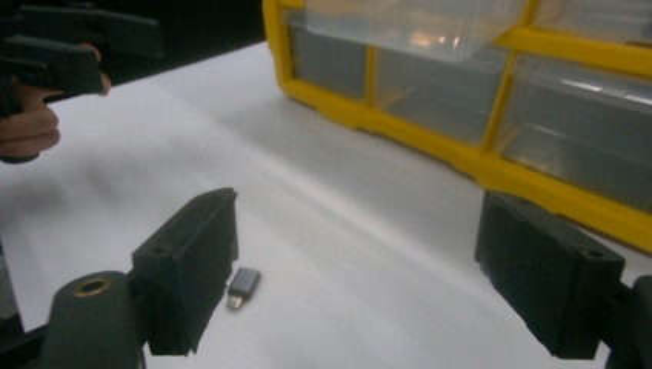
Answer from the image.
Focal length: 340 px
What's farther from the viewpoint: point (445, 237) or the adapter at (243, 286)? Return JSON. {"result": "point (445, 237)"}
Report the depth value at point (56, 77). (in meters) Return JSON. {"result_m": 0.17}
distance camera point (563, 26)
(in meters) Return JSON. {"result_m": 0.20}
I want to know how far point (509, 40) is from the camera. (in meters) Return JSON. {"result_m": 0.21}
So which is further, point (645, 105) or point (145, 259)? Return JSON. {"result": "point (645, 105)"}
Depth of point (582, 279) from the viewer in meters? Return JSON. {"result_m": 0.06}
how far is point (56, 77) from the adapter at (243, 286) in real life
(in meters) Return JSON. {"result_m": 0.15}
